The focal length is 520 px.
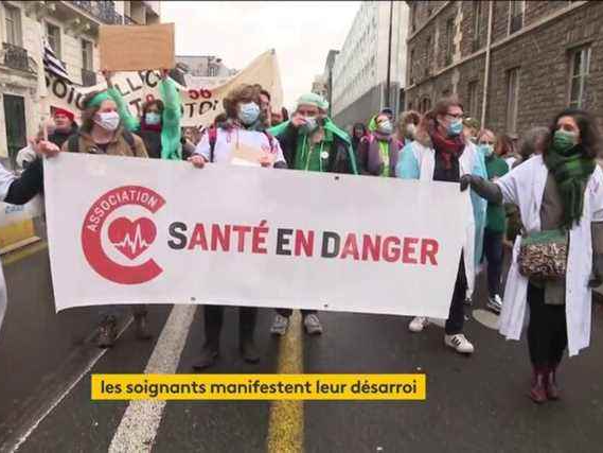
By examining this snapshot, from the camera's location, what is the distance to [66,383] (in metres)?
3.37

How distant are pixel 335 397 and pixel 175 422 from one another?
3.09 feet

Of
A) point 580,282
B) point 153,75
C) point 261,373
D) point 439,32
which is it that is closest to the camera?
point 580,282

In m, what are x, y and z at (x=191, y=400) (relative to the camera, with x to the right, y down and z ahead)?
(-0.65, 1.04, 3.16)

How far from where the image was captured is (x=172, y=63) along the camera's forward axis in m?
3.74

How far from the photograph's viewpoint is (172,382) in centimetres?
335

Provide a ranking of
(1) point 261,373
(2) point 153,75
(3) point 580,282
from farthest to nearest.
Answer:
1. (2) point 153,75
2. (1) point 261,373
3. (3) point 580,282

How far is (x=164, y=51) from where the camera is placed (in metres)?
3.71

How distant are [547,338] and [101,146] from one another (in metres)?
3.14

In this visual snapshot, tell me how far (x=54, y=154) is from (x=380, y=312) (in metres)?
2.03

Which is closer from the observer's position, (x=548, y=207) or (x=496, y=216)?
(x=548, y=207)

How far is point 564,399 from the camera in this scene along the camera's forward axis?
125 inches

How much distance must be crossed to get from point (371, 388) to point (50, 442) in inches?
71.2

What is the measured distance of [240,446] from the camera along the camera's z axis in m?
2.66

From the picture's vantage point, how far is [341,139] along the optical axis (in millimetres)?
4046

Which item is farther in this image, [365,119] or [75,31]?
[365,119]

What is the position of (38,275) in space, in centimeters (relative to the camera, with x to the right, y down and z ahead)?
(-296, 55, 612)

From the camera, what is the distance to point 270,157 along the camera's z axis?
3474 mm

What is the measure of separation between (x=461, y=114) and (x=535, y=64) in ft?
40.3

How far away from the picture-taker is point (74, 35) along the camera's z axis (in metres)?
26.4

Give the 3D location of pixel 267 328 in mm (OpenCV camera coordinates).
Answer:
(-280, 858, 4409)

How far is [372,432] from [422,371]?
92 cm

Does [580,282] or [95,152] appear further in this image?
[95,152]
